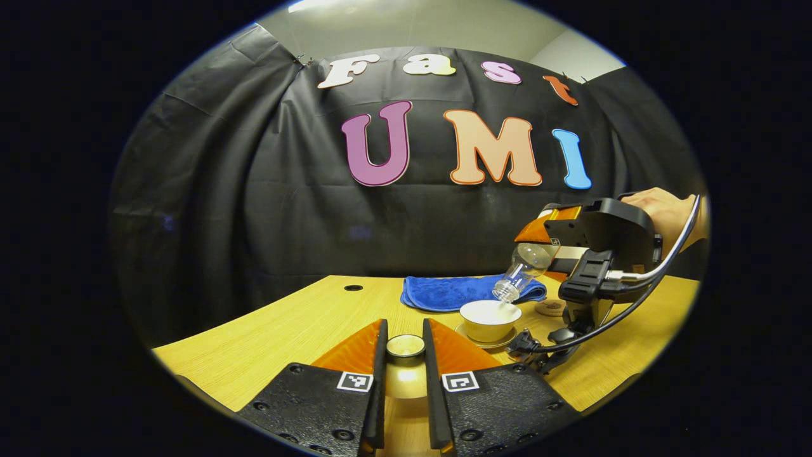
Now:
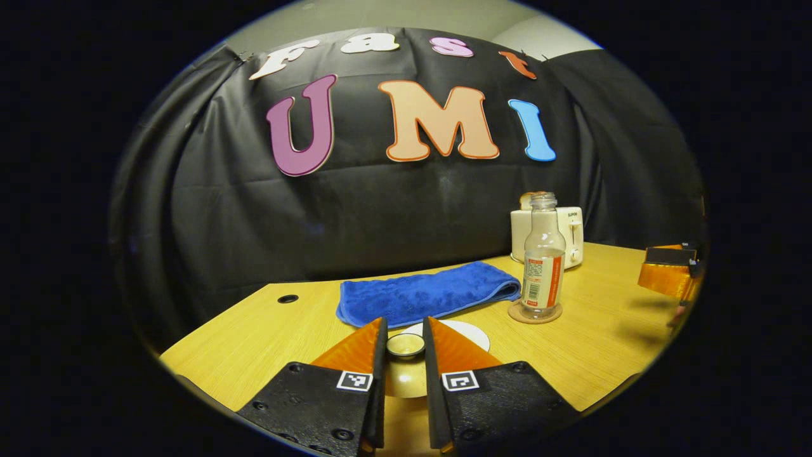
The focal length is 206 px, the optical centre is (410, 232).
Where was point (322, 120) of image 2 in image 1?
[399, 141]
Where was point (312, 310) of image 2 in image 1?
[379, 296]
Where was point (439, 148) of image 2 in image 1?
[493, 174]
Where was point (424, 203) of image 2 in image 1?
[477, 219]
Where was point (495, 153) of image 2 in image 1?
[538, 181]
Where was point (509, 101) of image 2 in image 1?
[553, 131]
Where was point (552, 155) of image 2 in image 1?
[588, 183]
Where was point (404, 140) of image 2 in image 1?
[465, 166]
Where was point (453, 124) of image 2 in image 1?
[505, 153]
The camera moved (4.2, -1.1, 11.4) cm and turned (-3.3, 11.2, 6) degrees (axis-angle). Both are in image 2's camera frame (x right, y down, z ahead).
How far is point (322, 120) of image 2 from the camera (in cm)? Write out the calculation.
Same point in image 1: (399, 141)
Lens distortion: too large to triangulate
Depth by eye ≈ 38.5 cm
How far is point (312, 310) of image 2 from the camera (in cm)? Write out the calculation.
Same point in image 1: (379, 296)
Lens distortion: too large to triangulate
Depth by eye ≈ 34.4 cm
